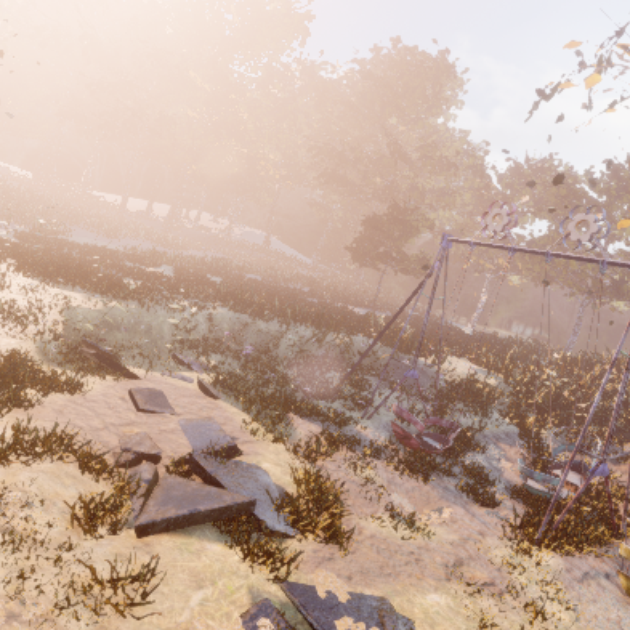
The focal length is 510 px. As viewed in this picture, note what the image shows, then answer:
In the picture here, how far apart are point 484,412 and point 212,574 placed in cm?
1479

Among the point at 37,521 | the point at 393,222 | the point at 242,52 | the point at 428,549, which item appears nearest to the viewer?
the point at 37,521

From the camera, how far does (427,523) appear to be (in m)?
11.6

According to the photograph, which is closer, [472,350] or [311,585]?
[311,585]

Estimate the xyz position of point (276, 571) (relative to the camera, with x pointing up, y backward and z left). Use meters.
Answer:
(-3.73, -8.10, 0.63)

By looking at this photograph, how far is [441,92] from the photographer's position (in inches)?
2092

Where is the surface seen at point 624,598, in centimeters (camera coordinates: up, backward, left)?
(-512, -1088, -561)

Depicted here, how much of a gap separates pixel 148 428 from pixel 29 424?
2.90 metres

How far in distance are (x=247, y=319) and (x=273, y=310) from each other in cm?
269

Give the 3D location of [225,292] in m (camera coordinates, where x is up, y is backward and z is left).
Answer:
(1.33, -27.40, 4.96)

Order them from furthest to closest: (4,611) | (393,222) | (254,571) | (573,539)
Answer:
(393,222), (573,539), (254,571), (4,611)

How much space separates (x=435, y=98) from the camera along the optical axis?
52.7 meters

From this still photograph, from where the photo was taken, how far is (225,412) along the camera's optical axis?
13.8 m

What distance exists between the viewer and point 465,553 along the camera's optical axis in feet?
34.0

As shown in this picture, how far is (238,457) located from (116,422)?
2803mm

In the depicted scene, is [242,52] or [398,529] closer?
[398,529]

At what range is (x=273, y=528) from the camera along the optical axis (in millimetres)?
8947

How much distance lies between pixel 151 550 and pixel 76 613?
6.04ft

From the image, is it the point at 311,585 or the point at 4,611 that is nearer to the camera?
the point at 4,611

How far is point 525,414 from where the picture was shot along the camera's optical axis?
68.6ft

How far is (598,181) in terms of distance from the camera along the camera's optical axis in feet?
150

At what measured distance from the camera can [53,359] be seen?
13.4 m

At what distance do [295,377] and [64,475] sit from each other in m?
11.4
